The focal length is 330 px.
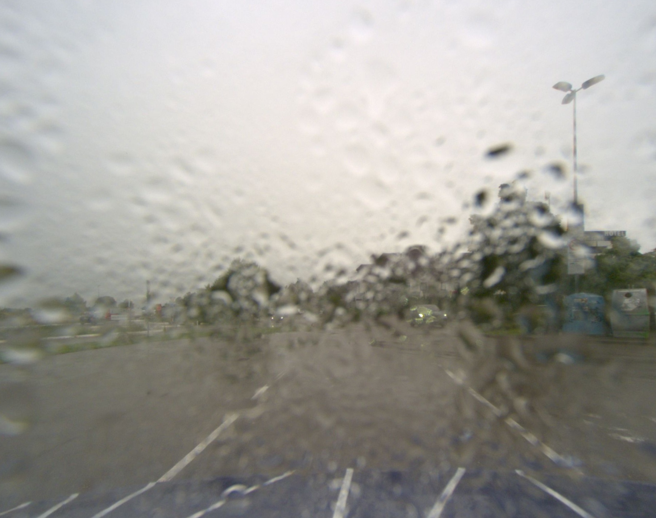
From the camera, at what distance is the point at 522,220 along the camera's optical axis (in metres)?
15.9

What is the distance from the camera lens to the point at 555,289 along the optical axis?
3992 centimetres

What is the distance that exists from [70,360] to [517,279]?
17.9m

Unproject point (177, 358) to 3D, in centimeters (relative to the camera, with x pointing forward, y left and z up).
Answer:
(1074, 482, -325)

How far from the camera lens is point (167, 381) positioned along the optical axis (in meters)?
7.49

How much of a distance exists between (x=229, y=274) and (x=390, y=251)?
46.0 meters

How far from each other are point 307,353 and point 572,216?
39.9 ft

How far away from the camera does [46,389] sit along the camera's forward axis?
7.13 m

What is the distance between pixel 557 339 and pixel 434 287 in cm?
5117

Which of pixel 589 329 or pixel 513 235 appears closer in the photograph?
pixel 589 329

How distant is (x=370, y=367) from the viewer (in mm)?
8265

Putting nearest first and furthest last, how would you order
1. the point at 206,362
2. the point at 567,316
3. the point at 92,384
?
the point at 92,384 < the point at 206,362 < the point at 567,316

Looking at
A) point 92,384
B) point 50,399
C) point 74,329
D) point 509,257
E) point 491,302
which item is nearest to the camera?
point 50,399

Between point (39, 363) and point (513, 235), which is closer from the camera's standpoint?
point (39, 363)

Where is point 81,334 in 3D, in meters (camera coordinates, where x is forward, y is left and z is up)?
(28.63, 20.55, -6.47)

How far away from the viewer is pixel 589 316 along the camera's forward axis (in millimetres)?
11097

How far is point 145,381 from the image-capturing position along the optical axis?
24.8 feet

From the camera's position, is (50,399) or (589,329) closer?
(50,399)

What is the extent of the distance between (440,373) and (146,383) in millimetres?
6646

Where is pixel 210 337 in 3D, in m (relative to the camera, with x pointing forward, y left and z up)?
(17.57, 6.14, -4.22)

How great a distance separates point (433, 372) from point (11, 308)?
61504mm

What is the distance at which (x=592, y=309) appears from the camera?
36.4ft

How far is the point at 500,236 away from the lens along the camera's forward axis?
15.4 metres
